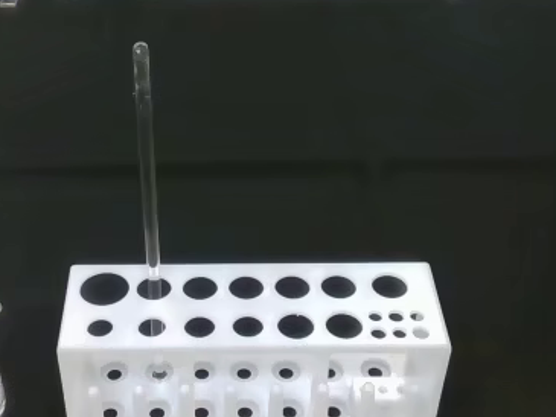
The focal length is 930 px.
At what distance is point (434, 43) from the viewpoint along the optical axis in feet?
3.20

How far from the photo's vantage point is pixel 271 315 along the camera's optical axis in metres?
0.56

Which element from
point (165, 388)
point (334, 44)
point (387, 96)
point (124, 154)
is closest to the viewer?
point (165, 388)

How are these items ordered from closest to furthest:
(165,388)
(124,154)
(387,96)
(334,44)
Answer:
1. (165,388)
2. (124,154)
3. (387,96)
4. (334,44)

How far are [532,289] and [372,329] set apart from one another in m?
0.20

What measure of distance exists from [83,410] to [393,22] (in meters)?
0.60

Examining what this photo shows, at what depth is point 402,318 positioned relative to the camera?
22.04 inches

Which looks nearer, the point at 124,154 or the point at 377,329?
the point at 377,329

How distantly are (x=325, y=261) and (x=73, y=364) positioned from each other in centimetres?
24.7

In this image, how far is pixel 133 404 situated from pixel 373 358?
0.475 ft

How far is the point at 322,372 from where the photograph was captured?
0.55m

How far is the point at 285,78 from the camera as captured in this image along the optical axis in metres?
0.92

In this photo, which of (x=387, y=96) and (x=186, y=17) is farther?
(x=186, y=17)

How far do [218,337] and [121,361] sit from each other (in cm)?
5.8

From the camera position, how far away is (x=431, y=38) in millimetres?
982

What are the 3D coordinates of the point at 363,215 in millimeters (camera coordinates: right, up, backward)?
(69, -6, -763)

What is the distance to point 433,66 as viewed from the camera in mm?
940

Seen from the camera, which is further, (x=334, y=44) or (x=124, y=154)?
(x=334, y=44)

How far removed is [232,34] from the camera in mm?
978

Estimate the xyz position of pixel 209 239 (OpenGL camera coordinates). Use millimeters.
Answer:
(-54, -25, -734)

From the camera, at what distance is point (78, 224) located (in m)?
0.74

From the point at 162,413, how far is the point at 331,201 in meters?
0.28

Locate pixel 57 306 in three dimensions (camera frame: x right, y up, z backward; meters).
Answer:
(-0.161, -0.072, -0.672)
